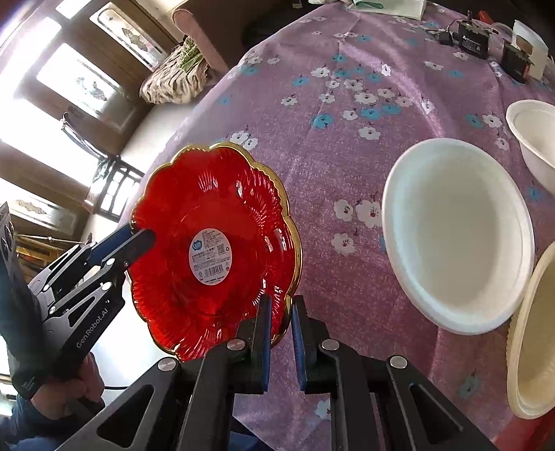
For this photo, is the spot at x=116, y=174 or the spot at x=260, y=159 closer to the camera? Of the spot at x=116, y=174 and the spot at x=260, y=159, the one in front from the camera's view is the spot at x=260, y=159.
Looking at this photo, is the spot at x=271, y=277 farther from the camera than the spot at x=358, y=263? nope
Checking: how far is the spot at x=247, y=231 from my camera right now? The distance between the lens and the spot at x=247, y=231 is 0.154 meters.
Which is more close to camera, the spot at x=292, y=415 or the spot at x=126, y=353? Out of the spot at x=292, y=415 and the spot at x=126, y=353, closest to the camera is the spot at x=292, y=415.
Taking depth into account, what's the distance between the spot at x=358, y=263 and the spot at x=292, y=415? The estimated distance from the spot at x=292, y=415 to the spot at x=358, y=263 is 0.138 meters.
